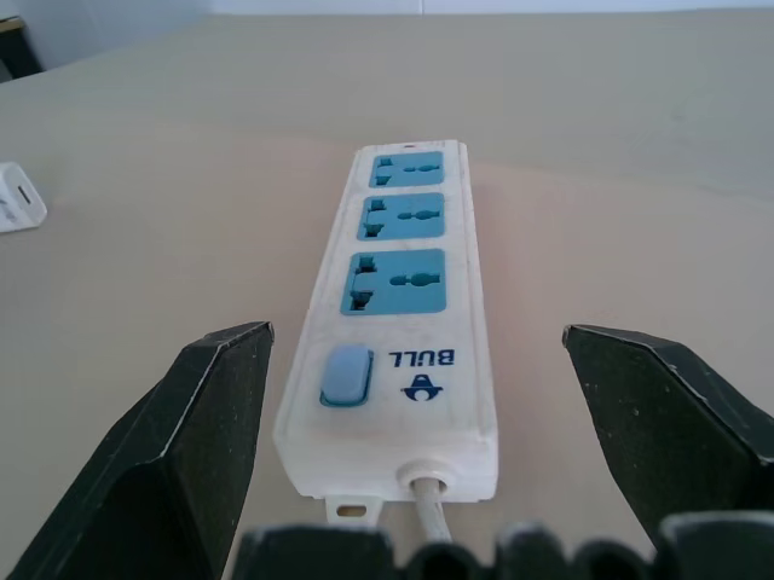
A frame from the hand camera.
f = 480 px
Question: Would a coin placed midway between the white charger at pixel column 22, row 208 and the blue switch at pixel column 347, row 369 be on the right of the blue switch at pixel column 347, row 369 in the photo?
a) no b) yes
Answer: a) no

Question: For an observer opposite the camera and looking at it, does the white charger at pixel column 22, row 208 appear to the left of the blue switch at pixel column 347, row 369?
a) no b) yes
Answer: a) no

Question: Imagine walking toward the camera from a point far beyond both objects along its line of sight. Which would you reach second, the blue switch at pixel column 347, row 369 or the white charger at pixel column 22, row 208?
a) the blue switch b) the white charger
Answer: a) the blue switch

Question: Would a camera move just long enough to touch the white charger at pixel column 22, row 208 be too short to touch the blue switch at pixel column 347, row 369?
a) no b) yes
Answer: a) no

